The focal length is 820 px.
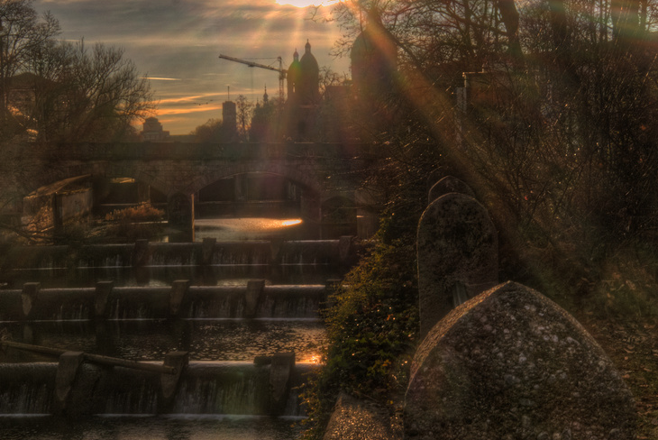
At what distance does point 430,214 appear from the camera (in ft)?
20.0

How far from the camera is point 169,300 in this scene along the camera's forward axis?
22.7 m

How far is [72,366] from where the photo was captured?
15.3m

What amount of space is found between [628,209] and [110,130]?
55410mm

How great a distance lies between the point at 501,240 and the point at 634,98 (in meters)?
2.39

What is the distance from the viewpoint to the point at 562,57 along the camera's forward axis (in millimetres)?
9737

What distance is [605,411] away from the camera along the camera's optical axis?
65.2 inches

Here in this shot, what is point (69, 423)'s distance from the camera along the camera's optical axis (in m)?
14.8

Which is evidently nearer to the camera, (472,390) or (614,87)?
(472,390)

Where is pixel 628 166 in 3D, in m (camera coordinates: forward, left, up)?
(9.33, -3.30, 0.59)

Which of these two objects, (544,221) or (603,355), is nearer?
(603,355)

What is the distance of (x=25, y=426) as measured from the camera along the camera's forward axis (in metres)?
14.6

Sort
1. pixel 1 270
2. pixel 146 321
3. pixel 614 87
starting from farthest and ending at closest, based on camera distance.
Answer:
pixel 1 270 → pixel 146 321 → pixel 614 87

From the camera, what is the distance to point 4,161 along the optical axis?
3119cm

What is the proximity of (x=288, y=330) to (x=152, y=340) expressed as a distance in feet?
11.5

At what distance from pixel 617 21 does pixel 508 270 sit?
342 cm

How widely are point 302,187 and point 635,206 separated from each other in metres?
34.8

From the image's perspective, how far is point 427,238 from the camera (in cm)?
600

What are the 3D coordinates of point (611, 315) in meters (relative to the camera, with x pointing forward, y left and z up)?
(8.89, -2.97, -1.01)

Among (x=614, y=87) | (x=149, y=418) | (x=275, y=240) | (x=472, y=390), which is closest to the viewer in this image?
(x=472, y=390)

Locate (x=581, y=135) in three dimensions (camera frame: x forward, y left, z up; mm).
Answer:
(9579, -2870, 962)

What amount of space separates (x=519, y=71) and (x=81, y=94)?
49656 millimetres

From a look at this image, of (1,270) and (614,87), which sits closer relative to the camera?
(614,87)
